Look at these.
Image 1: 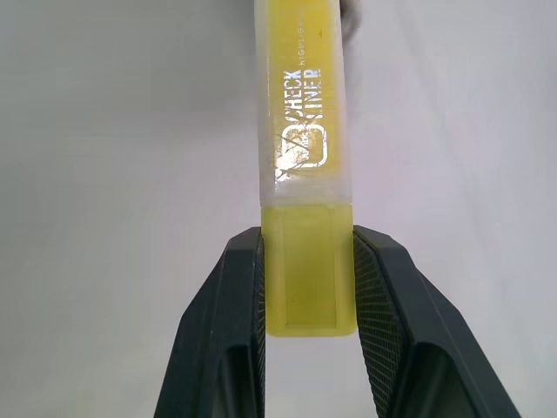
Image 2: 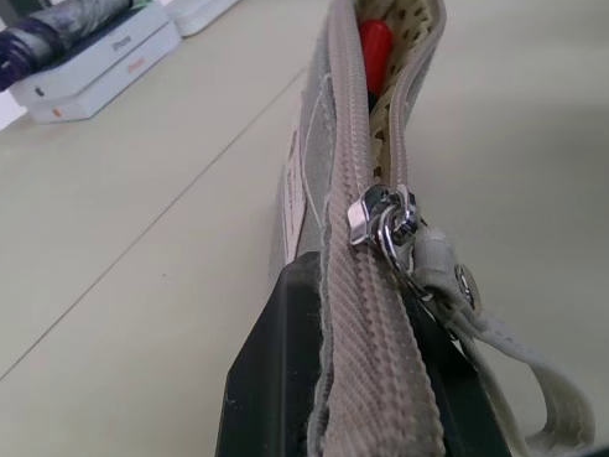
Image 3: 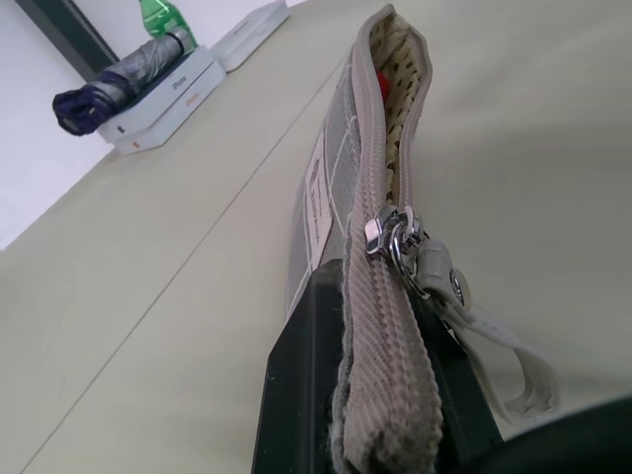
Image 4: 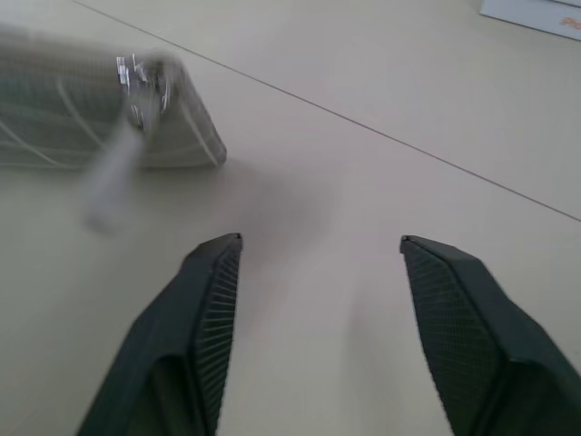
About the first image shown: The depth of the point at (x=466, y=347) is 6 cm.
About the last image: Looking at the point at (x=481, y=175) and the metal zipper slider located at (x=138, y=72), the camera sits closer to the metal zipper slider located at (x=138, y=72).
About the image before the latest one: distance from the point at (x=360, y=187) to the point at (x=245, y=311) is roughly 15 cm
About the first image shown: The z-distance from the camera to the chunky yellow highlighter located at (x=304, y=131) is 9 cm.
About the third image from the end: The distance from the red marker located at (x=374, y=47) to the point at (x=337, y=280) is 8 cm.
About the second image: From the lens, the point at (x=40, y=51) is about 49 cm away.
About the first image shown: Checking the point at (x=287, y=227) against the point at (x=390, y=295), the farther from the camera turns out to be the point at (x=287, y=227).
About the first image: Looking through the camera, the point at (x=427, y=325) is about 6 cm away.
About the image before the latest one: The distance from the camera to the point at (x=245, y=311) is 22 cm.
